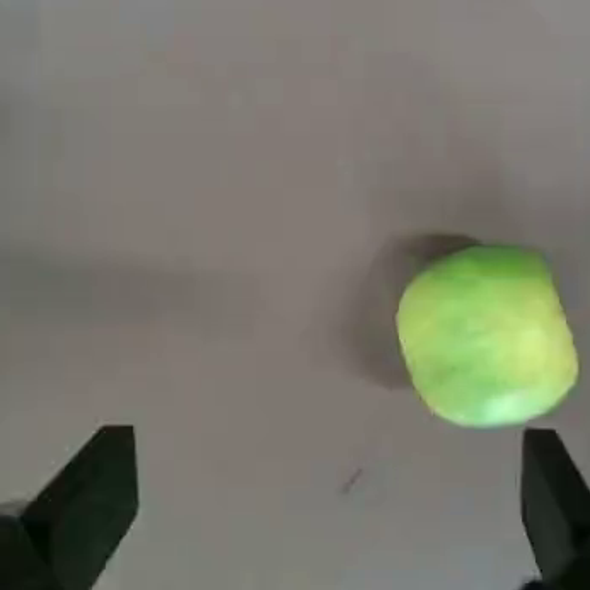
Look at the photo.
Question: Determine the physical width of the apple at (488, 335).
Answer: Maybe 2.8 inches.

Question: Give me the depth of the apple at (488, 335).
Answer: I'd estimate 10.6 inches.

